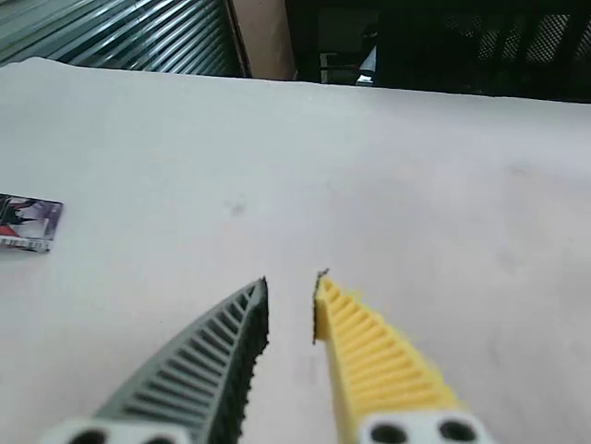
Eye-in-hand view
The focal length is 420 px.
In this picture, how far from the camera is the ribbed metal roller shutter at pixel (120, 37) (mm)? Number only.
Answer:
733
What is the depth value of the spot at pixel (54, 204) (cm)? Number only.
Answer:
30.5
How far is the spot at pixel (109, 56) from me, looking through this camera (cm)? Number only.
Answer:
70.8
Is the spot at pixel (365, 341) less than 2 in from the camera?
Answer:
no
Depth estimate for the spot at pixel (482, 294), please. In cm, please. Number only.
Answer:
24.1
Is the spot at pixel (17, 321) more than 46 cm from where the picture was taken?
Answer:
no
